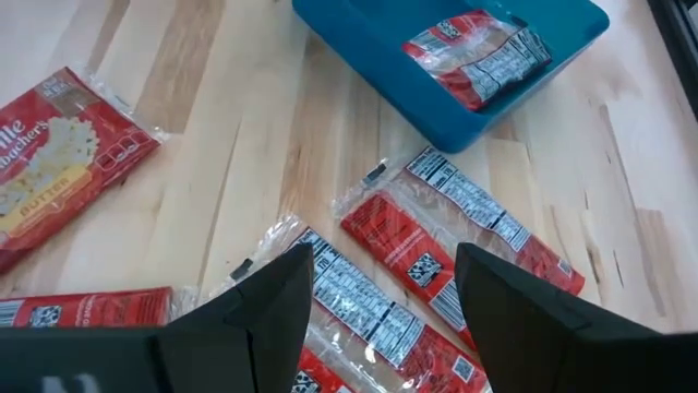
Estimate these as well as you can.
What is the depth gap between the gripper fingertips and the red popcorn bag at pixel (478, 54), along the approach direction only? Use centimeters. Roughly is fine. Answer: approximately 26 centimeters
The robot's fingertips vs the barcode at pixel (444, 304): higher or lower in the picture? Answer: higher
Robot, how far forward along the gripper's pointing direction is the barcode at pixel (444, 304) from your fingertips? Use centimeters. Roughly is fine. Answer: approximately 10 centimeters
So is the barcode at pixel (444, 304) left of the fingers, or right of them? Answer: right
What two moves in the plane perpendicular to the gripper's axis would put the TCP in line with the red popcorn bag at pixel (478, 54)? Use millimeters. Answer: 108 millimeters right / 68 millimeters up
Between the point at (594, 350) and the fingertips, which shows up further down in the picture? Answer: the point at (594, 350)
